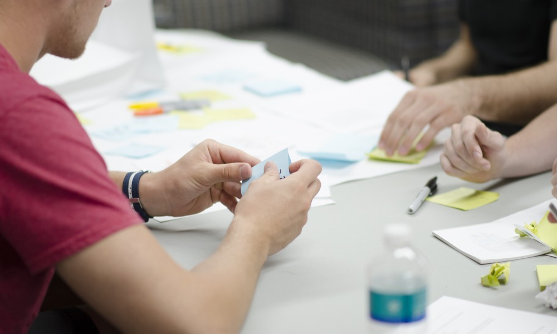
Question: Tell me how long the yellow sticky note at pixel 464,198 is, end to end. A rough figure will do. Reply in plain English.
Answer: around 3 in

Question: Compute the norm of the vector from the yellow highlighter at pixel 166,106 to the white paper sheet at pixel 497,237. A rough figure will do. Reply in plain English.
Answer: I get 25 in.

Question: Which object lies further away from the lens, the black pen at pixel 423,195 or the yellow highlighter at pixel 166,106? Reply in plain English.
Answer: The yellow highlighter is the farther one.

